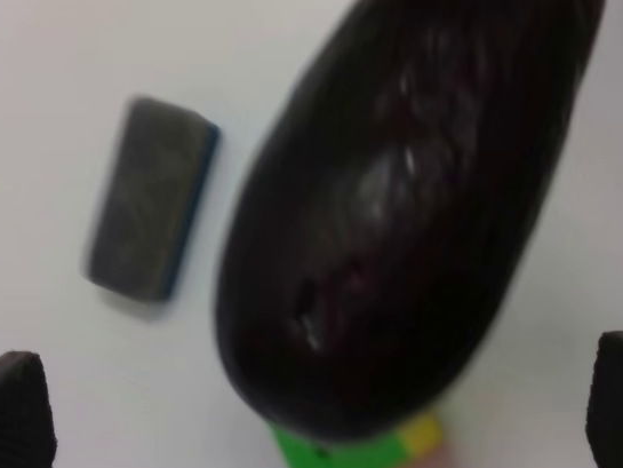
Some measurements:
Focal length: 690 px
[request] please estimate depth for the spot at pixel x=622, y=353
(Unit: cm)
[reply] 10.8 cm.
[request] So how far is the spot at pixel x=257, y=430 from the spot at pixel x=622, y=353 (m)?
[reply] 0.225 m.
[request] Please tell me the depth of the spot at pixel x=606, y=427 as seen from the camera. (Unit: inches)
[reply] 4.0 in.
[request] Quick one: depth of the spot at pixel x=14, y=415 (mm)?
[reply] 97 mm.
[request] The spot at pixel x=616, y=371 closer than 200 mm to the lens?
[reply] Yes.
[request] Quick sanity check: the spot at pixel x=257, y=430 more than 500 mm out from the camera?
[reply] No.
